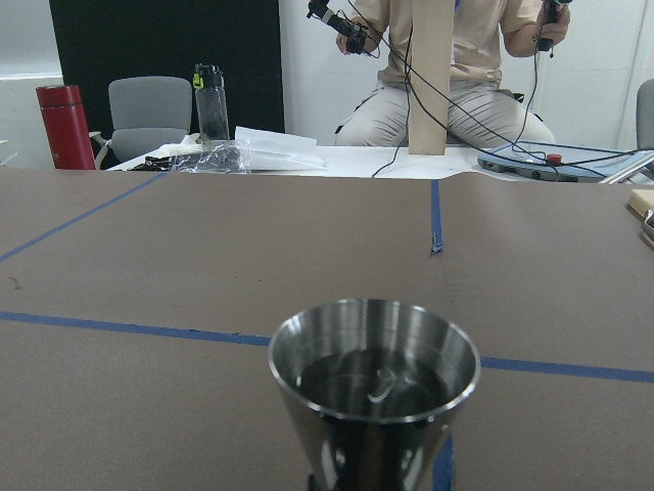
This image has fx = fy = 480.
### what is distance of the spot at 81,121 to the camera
31.8 inches

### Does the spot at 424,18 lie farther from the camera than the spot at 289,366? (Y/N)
Y

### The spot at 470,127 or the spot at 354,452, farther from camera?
The spot at 470,127

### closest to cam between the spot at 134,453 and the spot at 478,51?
The spot at 134,453

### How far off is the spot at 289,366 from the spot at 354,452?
1.1 inches

